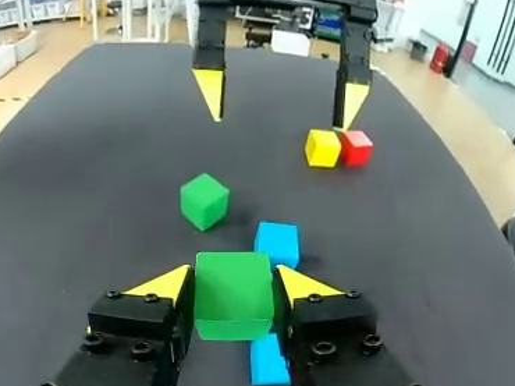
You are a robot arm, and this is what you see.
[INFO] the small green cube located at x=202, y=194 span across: 4 cm
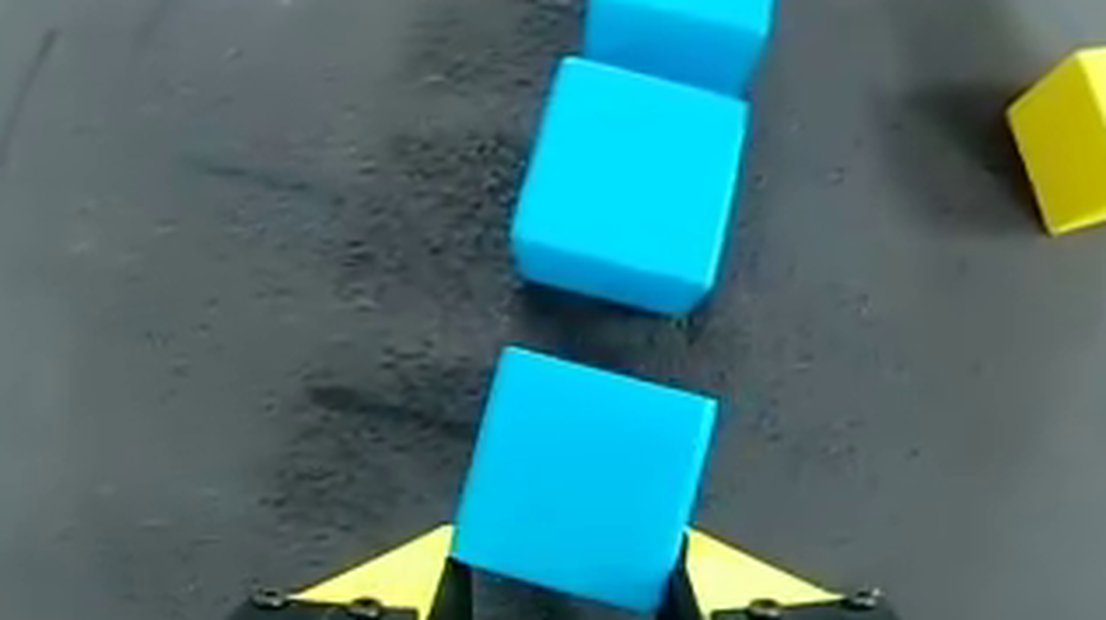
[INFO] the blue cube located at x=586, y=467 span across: 3 cm
